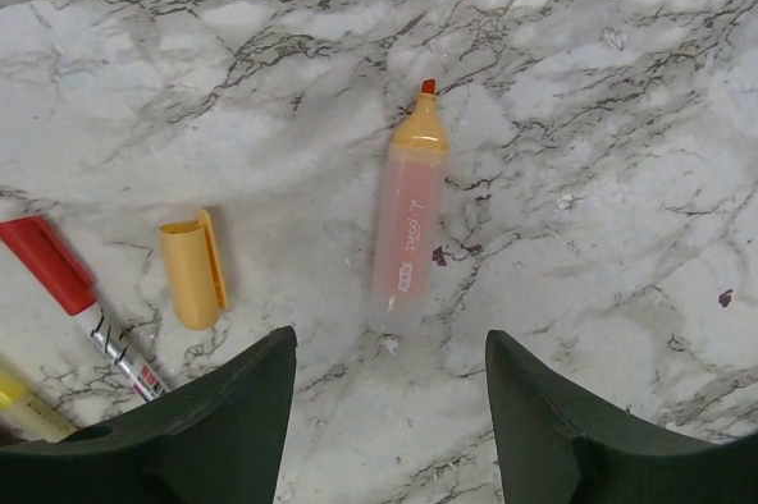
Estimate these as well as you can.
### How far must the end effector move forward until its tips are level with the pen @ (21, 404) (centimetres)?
1 centimetre

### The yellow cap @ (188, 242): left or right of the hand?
left

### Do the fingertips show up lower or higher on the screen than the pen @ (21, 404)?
higher

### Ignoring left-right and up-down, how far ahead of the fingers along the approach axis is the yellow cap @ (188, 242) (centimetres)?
5 centimetres

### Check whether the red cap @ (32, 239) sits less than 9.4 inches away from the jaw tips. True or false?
true

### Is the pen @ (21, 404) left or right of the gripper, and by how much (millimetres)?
155 millimetres left

